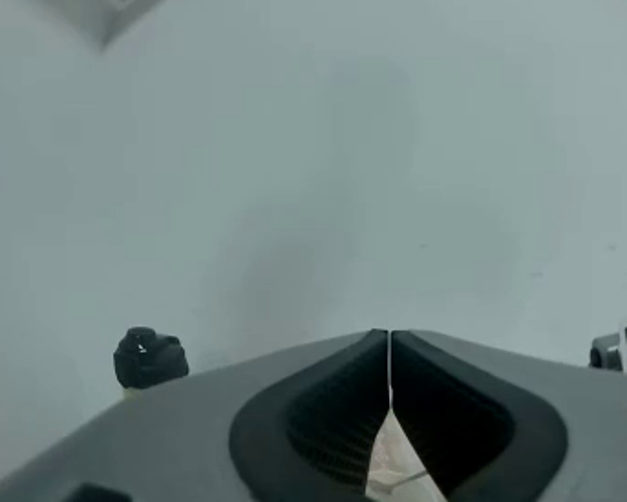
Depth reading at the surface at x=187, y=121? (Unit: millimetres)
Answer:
635mm
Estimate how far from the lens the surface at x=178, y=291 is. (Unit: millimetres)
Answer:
666mm
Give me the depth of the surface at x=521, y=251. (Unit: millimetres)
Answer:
521mm
